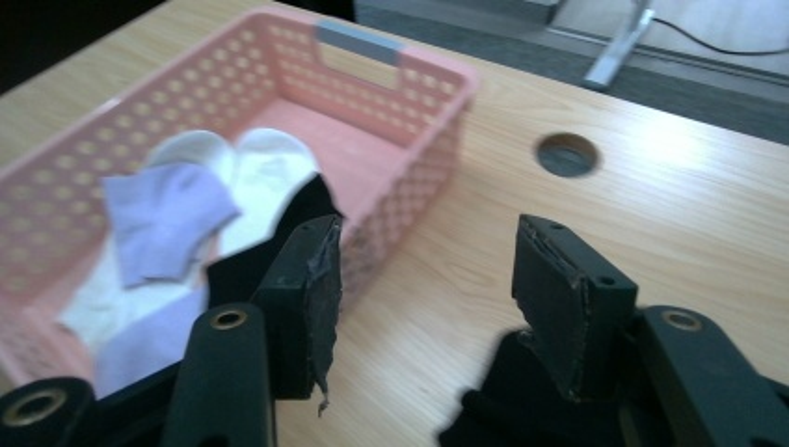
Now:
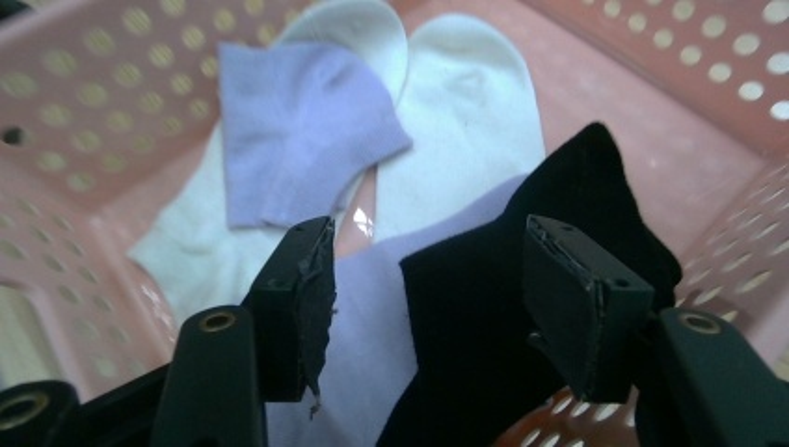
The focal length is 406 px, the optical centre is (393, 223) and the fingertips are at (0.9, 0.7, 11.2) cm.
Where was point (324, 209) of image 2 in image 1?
[182, 261]
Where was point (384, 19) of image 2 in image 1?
[214, 141]
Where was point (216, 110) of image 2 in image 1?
[107, 219]
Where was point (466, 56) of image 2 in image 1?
[272, 150]
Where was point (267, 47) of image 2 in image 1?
[136, 173]
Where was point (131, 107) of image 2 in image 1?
[47, 227]
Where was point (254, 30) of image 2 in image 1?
[124, 166]
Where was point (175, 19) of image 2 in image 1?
[69, 170]
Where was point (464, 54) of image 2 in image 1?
[271, 150]
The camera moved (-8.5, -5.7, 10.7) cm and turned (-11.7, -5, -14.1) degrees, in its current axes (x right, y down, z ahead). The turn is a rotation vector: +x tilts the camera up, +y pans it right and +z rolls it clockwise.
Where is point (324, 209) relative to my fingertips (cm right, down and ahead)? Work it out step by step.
Same point in image 1: (182, 261)
Lens distortion: small
Without the rotation = (182, 261) rotated by (11.7, 5, 14.1) degrees = (230, 132)
Parallax in x = 230 − 324 = -94 px
Pixels from centre = 230 − 393 = -163 px
Depth = (focal length × move right − pixels from centre × move ahead) / parallax = (406 × (-8.5) − (-163) × 10.7) / (-94) = (-3451 − (-1744.1)) / (-94) = -1706.9 / (-94) = 18.2 cm
Right of the camera = (x − centre x) × depth / focal length = (324 − 393) × 18.2 / 406 = -3.1 cm
Down from the camera = (y − centre y) × depth / focal length = (209 − 223) × 18.2 / 406 = -0.6 cm
Offset = (right, down, depth) − fingertips = (-3.1, -0.6, 18.2) − (0.9, 0.7, 11.2) = (-4.0, -1.3, 7.0) cm
Between the fingers? no
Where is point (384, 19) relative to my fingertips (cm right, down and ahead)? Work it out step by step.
Same point in image 1: (214, 141)
Lens distortion: small
Without the rotation = (214, 141) rotated by (11.7, 5, 14.1) degrees = (279, 15)
Parallax in x = 279 − 384 = -105 px
Pixels from centre = 279 − 393 = -114 px
Depth = (focal length × move right − pixels from centre × move ahead) / parallax = (406 × (-8.5) − (-114) × 10.7) / (-105) = (-3451 − (-1219.8)) / (-105) = -2231.2 / (-105) = 21.2 cm
Right of the camera = (x − centre x) × depth / focal length = (384 − 393) × 21.2 / 406 = -0.5 cm
Down from the camera = (y − centre y) × depth / focal length = (19 − 223) × 21.2 / 406 = -10.7 cm
Offset = (right, down, depth) − fingertips = (-0.5, -10.7, 21.2) − (0.9, 0.7, 11.2) = (-1.4, -11.4, 10.0) cm
Between the fingers? no
